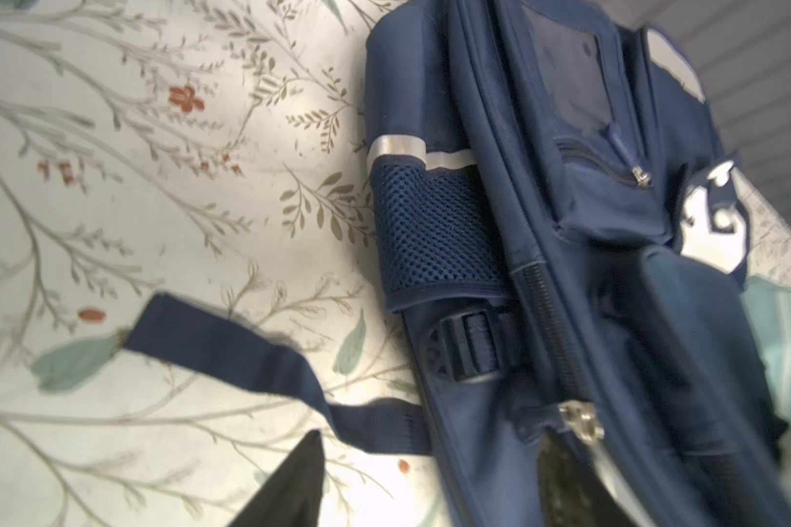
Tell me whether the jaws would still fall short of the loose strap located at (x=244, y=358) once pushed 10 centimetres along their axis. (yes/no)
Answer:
no
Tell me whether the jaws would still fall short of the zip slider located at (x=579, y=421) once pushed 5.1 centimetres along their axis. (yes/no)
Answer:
no
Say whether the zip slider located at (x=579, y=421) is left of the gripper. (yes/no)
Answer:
no
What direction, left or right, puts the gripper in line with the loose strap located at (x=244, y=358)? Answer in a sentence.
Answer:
In the photo, the loose strap located at (x=244, y=358) is found to the left of the gripper.
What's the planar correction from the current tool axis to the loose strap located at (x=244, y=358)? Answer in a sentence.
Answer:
In the tool frame, pointing the fingers straight at the loose strap located at (x=244, y=358) calls for a shift of 8.7 centimetres left and 2.2 centimetres down.
